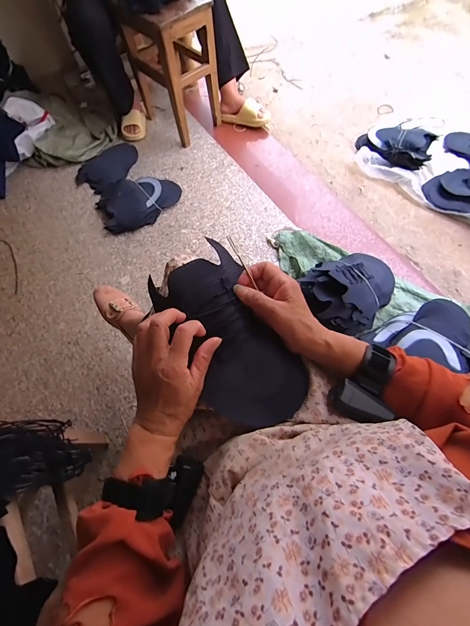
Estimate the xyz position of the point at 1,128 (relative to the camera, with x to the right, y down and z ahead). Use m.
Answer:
(-0.944, -0.744, 1.204)

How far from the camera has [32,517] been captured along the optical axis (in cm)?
73.0

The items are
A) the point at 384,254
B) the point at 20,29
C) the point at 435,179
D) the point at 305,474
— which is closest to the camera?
the point at 305,474

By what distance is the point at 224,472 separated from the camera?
0.32m

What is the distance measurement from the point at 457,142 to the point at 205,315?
1.68m

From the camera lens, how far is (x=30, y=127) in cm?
123.0

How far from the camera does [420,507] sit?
205 millimetres

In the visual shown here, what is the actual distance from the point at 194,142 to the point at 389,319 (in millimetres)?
1086

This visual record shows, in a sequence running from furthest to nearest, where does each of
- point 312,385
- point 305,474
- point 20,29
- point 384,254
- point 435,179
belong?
point 20,29, point 435,179, point 384,254, point 312,385, point 305,474

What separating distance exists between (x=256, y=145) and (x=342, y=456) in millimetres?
1386

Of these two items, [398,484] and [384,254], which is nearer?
[398,484]

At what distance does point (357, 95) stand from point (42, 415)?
197.9cm

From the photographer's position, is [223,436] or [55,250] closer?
[223,436]

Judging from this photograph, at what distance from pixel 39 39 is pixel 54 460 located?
2.25 m

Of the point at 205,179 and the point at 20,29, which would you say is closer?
the point at 205,179

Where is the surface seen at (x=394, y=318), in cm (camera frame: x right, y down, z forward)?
(46.9, 1.6, 87.8)

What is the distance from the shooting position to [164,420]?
322 millimetres

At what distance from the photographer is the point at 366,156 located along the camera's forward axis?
123.5 cm

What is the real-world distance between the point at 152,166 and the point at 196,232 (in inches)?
16.40

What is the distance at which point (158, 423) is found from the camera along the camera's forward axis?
32.1 cm

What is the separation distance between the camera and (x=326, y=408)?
0.35 metres

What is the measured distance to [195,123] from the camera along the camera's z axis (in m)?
1.43

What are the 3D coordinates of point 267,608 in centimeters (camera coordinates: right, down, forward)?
(1.9, 17.5, 17.6)
